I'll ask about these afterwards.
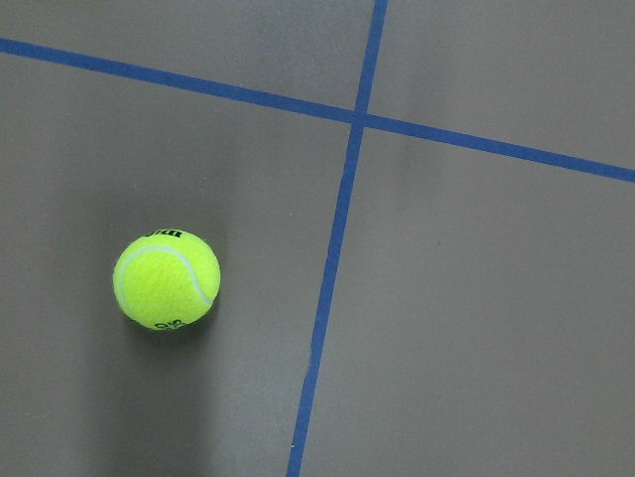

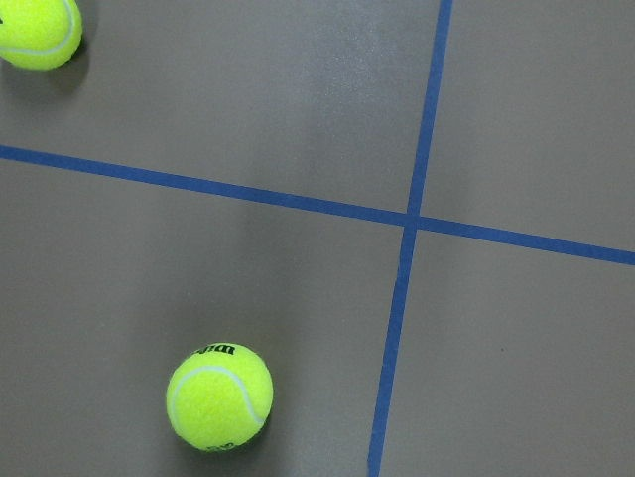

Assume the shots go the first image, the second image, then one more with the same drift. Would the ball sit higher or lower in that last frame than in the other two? lower
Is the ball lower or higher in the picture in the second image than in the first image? lower
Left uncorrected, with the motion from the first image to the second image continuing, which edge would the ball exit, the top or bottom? bottom
